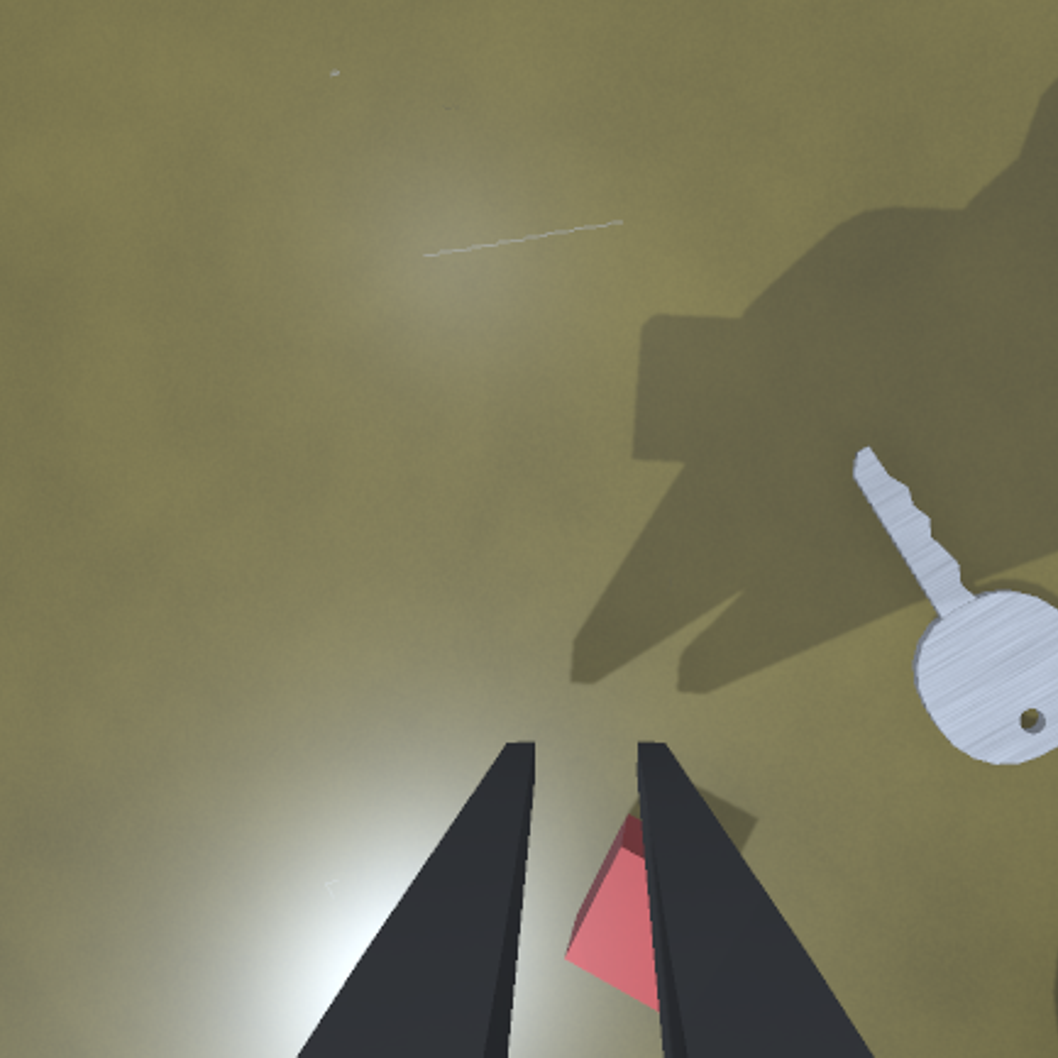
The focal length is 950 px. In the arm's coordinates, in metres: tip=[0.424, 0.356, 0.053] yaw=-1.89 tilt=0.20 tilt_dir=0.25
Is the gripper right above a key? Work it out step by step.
Key: pixel (983, 646)
Where the gripper would land: (598, 728)
Error right in the image ≈ 0.063 m
Error up in the image ≈ 0.016 m
Image right, in the arm's axes = (cos(yaw), sin(yaw)) = (cos(-1.89), sin(-1.89)) = (-0.314, -0.949)
Image up, in the arm's axes = (-sin(yaw), cos(yaw)) = (0.949, -0.314)
Move = error right · image right + error up · image up = 0.063 · (-0.314, -0.949) + 0.016 · (0.949, -0.314) = (-0.005, -0.065) m
Goal = tip + move = (0.424, 0.356) + (-0.005, -0.065) = (0.419, 0.291) m
Distance to move = √((-0.005)² + (-0.065)²) = 0.065 m
Lined up (within 0.02 m)? 0.065 ≥ 0.02, so no
